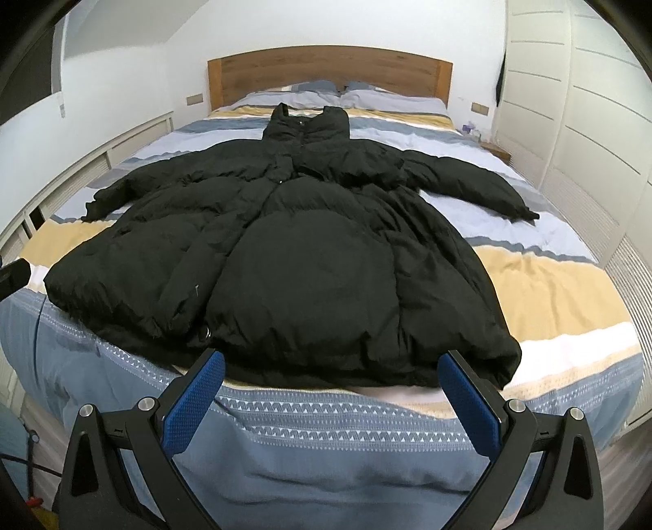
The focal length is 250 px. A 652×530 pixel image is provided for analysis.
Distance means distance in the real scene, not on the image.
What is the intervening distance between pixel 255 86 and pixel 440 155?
5.222 feet

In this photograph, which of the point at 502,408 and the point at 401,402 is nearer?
the point at 502,408

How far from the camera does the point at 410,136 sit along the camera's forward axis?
0.863 m

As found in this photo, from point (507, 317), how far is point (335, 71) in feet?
6.243

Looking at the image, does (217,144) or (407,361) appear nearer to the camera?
(407,361)

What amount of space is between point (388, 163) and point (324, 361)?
343 millimetres

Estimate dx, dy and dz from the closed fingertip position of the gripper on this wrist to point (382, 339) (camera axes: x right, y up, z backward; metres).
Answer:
(0.038, -0.012, -0.059)

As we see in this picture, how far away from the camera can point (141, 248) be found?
227 millimetres

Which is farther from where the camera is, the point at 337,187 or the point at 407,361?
the point at 337,187

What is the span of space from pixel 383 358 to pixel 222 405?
142 mm

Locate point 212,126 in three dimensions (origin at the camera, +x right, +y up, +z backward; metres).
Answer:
(-0.613, 0.781, -1.023)

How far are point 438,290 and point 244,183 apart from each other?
0.335 metres

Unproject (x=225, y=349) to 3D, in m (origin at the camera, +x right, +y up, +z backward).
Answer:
(-0.083, -0.057, -0.182)

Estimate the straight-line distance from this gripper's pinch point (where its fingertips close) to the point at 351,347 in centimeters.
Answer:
5.6

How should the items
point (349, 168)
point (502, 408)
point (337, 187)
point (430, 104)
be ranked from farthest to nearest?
point (430, 104), point (349, 168), point (337, 187), point (502, 408)

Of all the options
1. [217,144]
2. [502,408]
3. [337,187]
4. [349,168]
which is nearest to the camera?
[502,408]

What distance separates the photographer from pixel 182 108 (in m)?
1.564

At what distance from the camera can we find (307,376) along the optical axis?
0.191m

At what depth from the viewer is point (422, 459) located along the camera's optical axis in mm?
145

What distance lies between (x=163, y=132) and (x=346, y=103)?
161.2 centimetres

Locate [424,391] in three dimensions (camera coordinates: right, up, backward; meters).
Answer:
(0.087, -0.107, -0.206)

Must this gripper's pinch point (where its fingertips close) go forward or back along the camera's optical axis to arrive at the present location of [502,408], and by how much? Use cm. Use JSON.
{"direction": "back", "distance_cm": 6.9}

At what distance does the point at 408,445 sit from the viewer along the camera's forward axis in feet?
0.502

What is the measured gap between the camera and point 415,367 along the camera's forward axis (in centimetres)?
19.0

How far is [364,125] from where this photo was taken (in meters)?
0.954

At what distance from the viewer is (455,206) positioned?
436mm

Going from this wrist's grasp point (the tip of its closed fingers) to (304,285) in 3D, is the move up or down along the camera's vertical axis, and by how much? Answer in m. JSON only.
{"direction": "up", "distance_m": 0.030}
